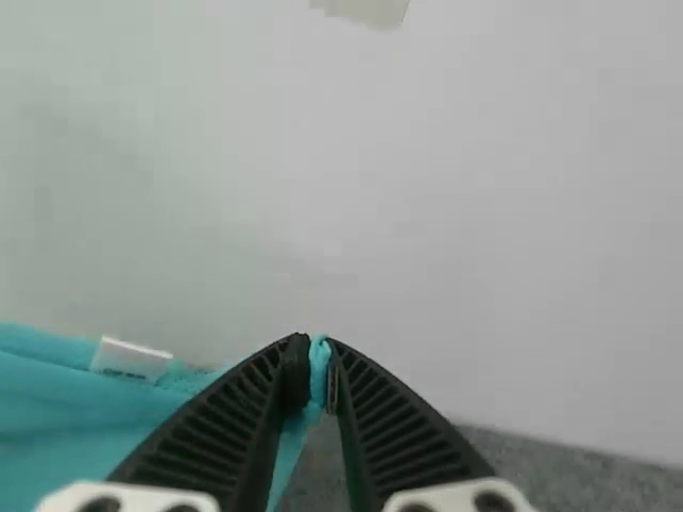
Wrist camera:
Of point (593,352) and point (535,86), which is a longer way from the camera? Point (593,352).
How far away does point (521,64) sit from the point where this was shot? 11.9 in.
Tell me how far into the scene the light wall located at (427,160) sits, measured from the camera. 13.3 in.
